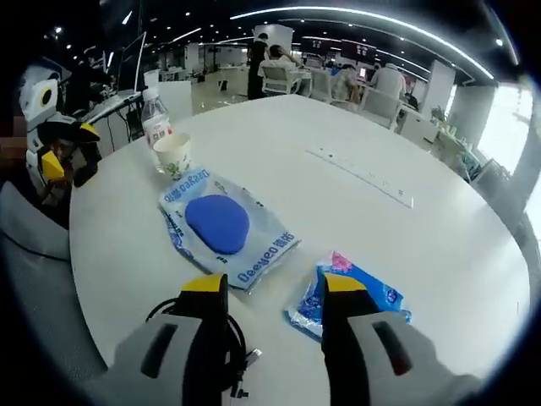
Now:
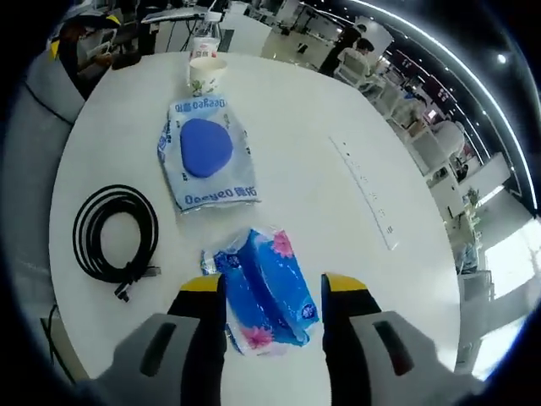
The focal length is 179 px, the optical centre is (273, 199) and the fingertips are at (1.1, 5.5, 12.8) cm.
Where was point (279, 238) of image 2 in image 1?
[335, 260]
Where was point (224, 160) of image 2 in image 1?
[245, 224]
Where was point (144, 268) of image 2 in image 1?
[245, 360]
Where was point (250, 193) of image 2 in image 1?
[288, 238]
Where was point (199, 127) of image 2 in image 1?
[201, 206]
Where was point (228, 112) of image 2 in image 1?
[217, 179]
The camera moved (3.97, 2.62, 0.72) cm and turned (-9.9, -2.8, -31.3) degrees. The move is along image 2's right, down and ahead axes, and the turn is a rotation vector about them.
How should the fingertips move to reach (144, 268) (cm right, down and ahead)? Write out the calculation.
Match in image 1: (245, 360)
Lens distortion: too large to triangulate
Depth by eye: about 13.4 cm
Right of the camera: about -12.9 cm
Down from the camera: about 6.9 cm
From the fingertips = (right, down, depth) - fingertips = (-12.9, 6.9, 13.4) - (1.1, 5.5, 12.8) = (-14.0, 1.4, 0.6) cm
Between the fingers? no
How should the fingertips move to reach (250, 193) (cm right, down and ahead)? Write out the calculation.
Match in image 1: (288, 238)
Lens distortion: small
Corrected for the turn = (288, 238) rotated by (9.9, 2.8, 31.3) degrees = (282, 212)
Shift in x = 282 - 250 = 32 px
Pixels from centre = 282 - 273 = 9 px
Depth = (focal length * move right - pixels from centre * move ahead) / shift = (179 * 3.97 - 9 * 0.72) / 32 = (710.63 - 6.48) / 32 = 704.15 / 32 = 22.0 cm
Right of the camera = (x - centre x) * depth / focal length = (250 - 273) * 22.0 / 179 = -2.8 cm
Down from the camera = (y - centre y) * depth / focal length = (193 - 199) * 22.0 / 179 = -0.7 cm
From the fingertips = (right, down, depth) - fingertips = (-2.8, -0.7, 22.0) - (1.1, 5.5, 12.8) = (-3.9, -6.2, 9.2) cm
Between the fingers? no
